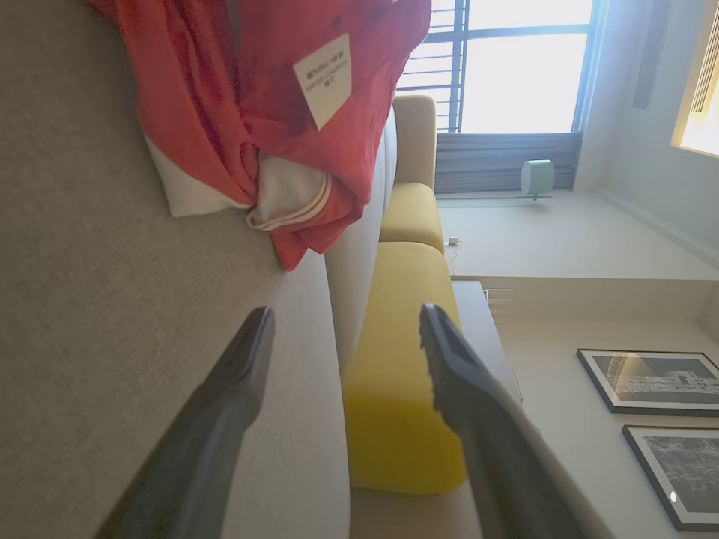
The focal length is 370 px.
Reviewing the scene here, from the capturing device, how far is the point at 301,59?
0.15 metres

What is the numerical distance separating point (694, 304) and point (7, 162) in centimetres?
265.1

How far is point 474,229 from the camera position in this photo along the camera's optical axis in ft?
8.38

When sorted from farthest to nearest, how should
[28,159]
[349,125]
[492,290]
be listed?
[492,290]
[349,125]
[28,159]

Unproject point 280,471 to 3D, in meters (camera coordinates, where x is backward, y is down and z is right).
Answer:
(-0.289, 0.159, -0.063)

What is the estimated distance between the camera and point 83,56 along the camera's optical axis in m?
0.11

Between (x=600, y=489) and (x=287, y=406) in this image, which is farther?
(x=600, y=489)

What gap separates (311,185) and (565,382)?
5.897ft

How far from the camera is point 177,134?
0.458 ft

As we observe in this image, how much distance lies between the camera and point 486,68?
3.03 meters

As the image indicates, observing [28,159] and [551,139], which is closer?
[28,159]

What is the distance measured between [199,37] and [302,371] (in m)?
0.28

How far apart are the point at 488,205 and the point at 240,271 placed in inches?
117.98

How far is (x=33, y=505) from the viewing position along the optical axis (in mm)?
103

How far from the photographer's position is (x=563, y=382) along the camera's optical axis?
64.92 inches

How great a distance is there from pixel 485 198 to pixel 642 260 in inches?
50.16

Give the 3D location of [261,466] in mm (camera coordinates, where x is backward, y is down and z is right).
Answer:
(-252, 137, -68)

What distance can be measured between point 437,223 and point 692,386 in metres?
1.34

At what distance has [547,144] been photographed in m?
3.13

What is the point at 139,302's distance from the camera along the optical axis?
5.49 inches

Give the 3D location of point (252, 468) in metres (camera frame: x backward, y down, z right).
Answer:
(-0.235, 0.128, -0.069)

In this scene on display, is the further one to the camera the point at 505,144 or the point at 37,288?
the point at 505,144

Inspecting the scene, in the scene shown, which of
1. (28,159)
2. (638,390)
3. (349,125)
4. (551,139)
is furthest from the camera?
(551,139)
